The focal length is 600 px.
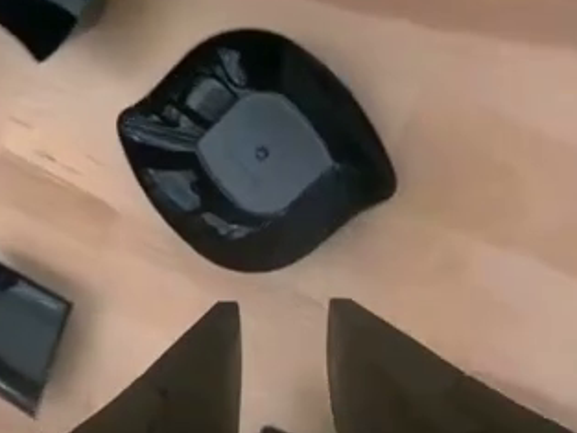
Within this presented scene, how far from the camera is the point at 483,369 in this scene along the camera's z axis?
0.757 ft

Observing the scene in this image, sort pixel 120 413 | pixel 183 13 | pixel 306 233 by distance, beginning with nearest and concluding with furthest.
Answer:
pixel 120 413
pixel 306 233
pixel 183 13

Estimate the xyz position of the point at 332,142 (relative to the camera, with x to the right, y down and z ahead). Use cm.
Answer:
(1.5, -2.7, 22.1)

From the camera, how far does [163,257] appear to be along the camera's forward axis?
0.26 metres

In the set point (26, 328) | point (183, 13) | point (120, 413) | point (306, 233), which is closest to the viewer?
point (120, 413)

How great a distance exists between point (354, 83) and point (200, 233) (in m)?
0.08

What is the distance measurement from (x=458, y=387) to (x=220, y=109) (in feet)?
0.56

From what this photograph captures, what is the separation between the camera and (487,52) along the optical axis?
0.22 m

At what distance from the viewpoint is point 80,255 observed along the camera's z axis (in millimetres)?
276

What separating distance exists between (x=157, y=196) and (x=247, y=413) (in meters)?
0.10

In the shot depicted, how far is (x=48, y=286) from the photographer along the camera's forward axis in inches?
11.11

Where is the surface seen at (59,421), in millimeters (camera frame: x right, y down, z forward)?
(-114, 102, 285)

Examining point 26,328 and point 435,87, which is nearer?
point 435,87

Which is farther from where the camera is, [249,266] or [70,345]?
[70,345]

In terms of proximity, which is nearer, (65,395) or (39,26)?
(39,26)

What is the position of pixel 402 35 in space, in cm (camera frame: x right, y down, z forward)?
(4.2, -6.8, 23.1)

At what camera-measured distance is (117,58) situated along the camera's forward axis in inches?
10.42

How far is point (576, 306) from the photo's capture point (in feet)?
0.72

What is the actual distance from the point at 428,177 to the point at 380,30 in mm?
59

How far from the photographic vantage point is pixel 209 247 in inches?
8.93

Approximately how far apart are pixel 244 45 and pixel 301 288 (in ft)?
0.33

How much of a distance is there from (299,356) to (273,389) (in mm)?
19

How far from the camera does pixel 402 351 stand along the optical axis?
85 millimetres
